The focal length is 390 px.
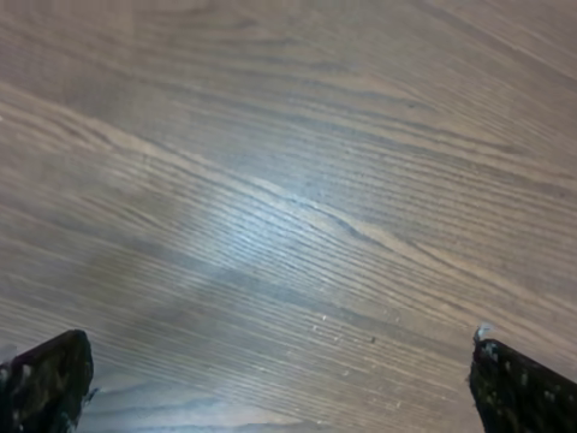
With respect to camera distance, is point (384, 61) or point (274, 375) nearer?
point (274, 375)

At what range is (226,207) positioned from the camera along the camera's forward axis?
29.7 centimetres

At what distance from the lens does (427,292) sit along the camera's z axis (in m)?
0.334

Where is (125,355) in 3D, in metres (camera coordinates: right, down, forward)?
(-0.114, 0.098, 0.273)

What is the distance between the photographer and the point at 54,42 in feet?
0.902

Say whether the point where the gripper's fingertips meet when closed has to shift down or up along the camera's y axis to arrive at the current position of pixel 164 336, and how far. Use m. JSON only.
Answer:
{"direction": "down", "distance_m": 0.052}

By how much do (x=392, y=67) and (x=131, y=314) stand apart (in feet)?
0.953

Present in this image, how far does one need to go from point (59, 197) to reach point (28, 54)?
0.337 ft

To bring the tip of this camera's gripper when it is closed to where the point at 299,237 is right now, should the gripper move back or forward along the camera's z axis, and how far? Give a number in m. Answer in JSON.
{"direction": "forward", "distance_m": 0.214}

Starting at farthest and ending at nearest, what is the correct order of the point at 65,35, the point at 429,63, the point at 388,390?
the point at 429,63 > the point at 388,390 > the point at 65,35

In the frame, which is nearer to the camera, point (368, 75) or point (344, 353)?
point (344, 353)

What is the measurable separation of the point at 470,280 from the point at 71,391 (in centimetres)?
33.3

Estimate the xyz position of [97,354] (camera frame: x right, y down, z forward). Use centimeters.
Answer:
(-13.2, 9.5, 26.8)

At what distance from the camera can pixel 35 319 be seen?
0.855ft

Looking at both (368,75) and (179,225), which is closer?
(179,225)

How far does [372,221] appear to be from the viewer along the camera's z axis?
325 mm

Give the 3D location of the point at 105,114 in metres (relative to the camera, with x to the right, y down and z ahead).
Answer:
(-0.132, -0.073, 0.280)

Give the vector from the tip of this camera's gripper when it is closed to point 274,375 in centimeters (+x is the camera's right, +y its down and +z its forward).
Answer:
(-0.9, 8.8, 20.2)

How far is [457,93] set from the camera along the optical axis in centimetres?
35.5

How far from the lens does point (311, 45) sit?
0.323 meters

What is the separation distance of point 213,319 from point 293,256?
77 mm

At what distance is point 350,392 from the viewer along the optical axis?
31.1 cm

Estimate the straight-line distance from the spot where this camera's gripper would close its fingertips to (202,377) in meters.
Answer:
0.216

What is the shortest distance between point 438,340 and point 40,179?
13.13 inches

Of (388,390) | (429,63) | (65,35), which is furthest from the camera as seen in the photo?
(429,63)

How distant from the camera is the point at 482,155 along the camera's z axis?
0.357 m

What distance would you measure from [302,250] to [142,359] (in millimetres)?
140
